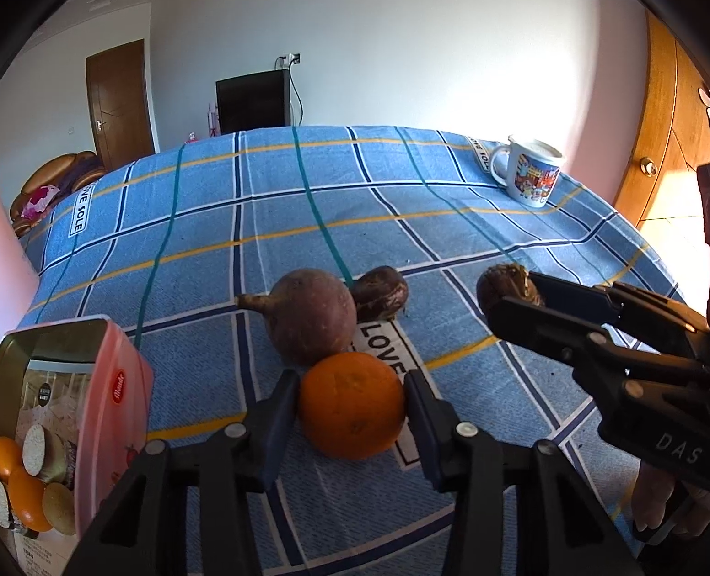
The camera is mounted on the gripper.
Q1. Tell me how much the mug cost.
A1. Can't tell from the photo

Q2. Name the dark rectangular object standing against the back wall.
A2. Apparently a television or screen

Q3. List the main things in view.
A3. Orange fruit, round purple-brown item, small dark items, mug, pink container, checked cloth, grippers, doors, dark screen, sofa

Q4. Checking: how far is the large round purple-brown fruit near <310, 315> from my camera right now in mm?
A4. Roughly 121 millimetres from the viewpoint.

